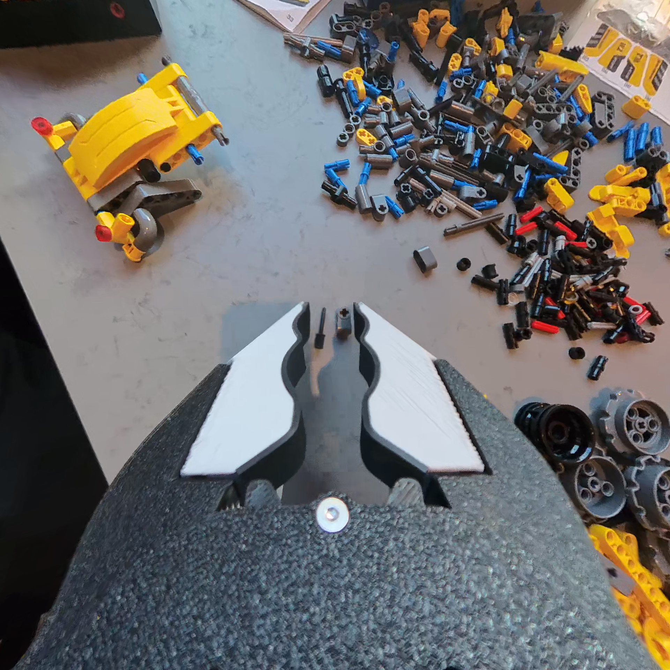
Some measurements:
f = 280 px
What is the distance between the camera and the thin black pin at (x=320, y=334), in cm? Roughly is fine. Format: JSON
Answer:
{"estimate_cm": 16}
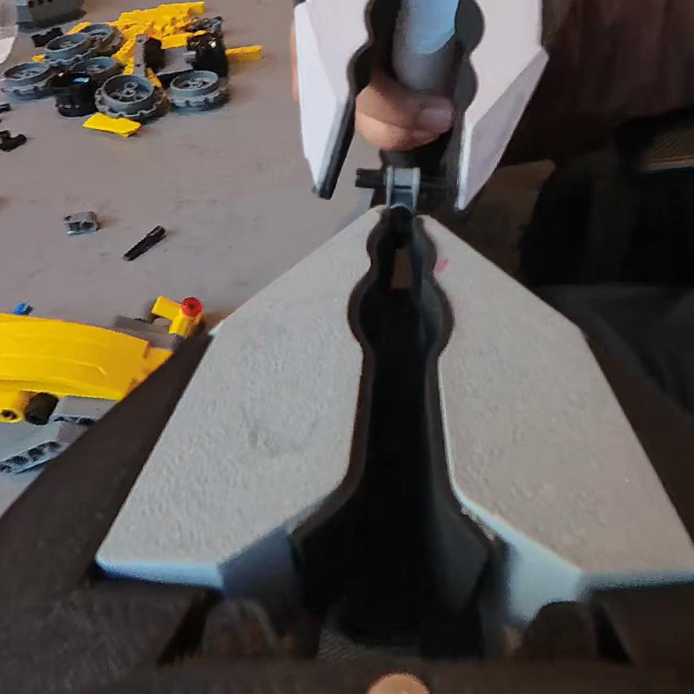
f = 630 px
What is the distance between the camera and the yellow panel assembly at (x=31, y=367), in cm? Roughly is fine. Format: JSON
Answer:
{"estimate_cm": 21}
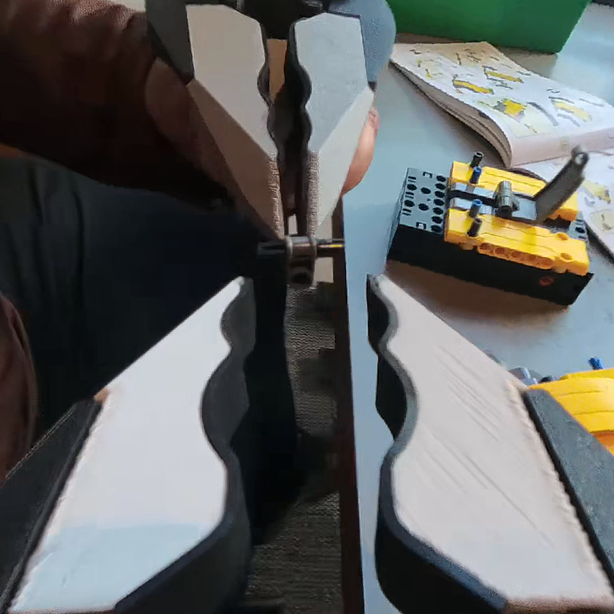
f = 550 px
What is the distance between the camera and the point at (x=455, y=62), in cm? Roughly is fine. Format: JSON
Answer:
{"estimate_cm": 48}
